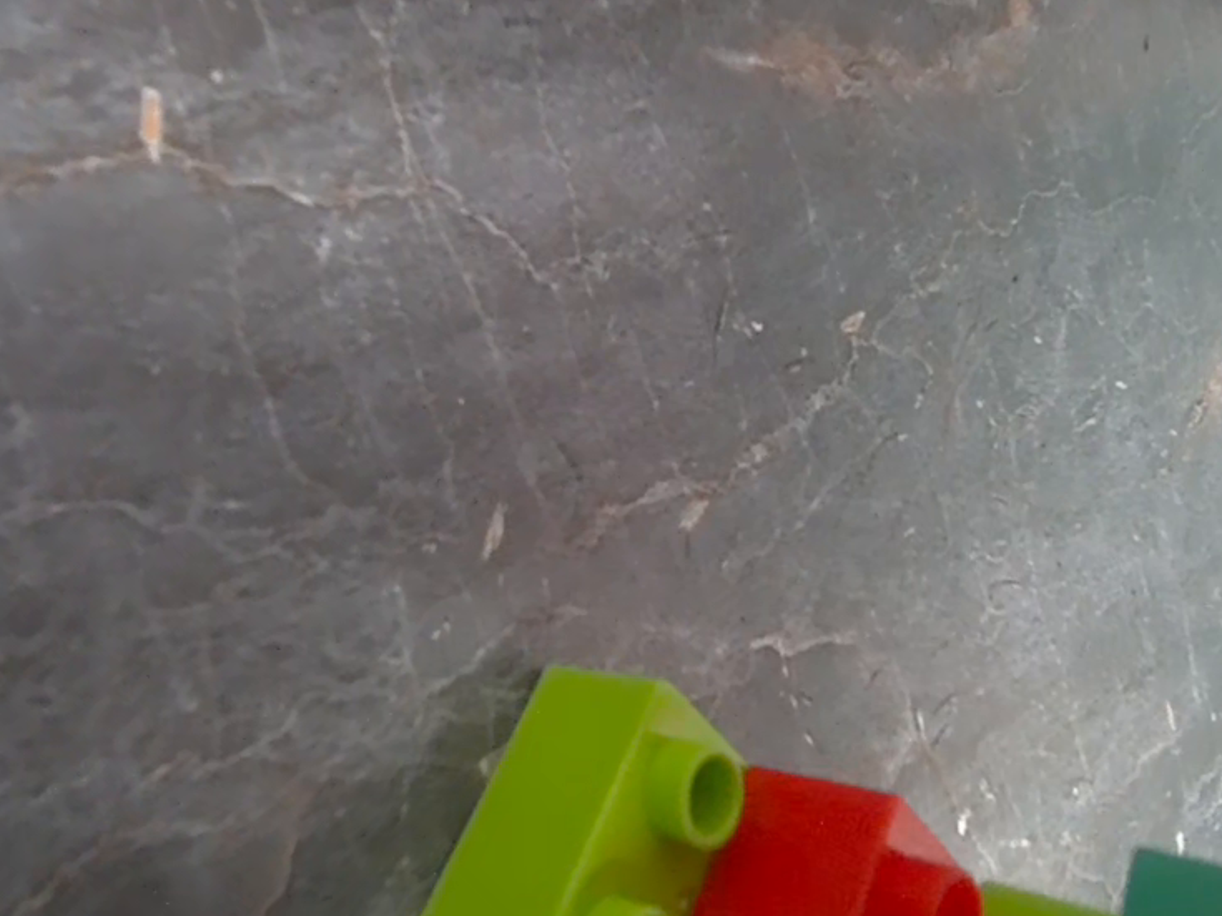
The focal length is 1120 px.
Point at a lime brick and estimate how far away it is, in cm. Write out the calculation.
Position in the image: (604, 820)
Opposite edges: (483, 796), (694, 902)
Size in pixels = sqrt((694 - 483)**2 + (902 - 796)**2) = 236 px
True size ~ 2.4 cm
Distance = focal length * true size / size in pixels = 1120 * 2.4 / 236 = 11.4 cm
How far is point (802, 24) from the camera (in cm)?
17.6
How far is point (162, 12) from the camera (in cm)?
10.7
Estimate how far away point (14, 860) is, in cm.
9.2
